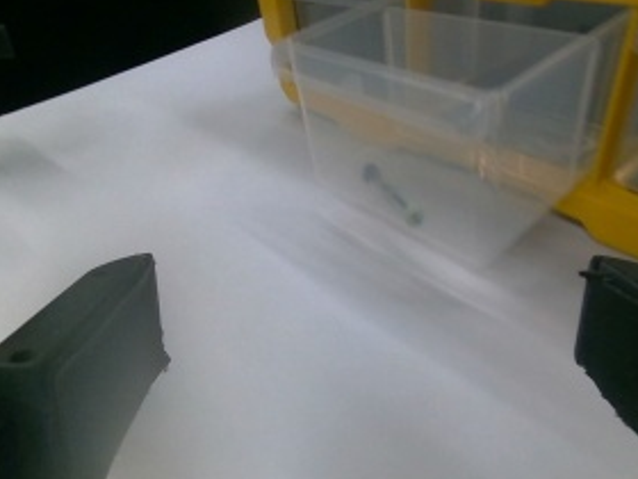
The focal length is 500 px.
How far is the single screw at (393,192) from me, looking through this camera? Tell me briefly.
It's 235 millimeters away.
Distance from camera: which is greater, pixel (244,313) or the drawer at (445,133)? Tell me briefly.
Pixel (244,313) is the farther one.
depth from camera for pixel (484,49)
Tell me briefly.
I'd estimate 230 millimeters.
